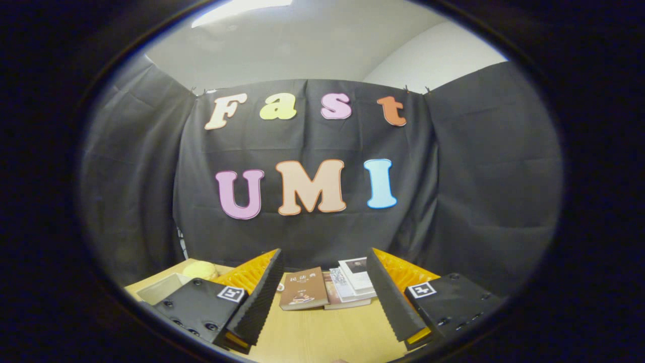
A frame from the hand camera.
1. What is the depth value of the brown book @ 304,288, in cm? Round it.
51 centimetres.
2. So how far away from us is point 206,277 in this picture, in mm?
446 millimetres.
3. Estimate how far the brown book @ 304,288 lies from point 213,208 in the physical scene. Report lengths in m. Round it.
0.76 metres.
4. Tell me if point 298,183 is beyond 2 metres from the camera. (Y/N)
N.
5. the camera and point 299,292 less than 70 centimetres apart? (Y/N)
Y.
